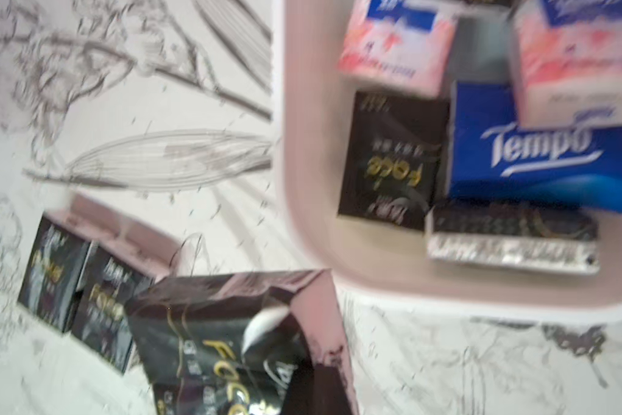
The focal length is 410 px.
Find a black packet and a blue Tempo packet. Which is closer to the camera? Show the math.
Black packet: at (398, 125), depth ≈ 20.8 cm
Blue Tempo packet: at (569, 166), depth ≈ 17.7 cm
Compare the depths: 17.7 < 20.8
Answer: blue Tempo packet
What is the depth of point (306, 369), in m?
0.09
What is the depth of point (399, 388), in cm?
22.6
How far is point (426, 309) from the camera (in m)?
0.16
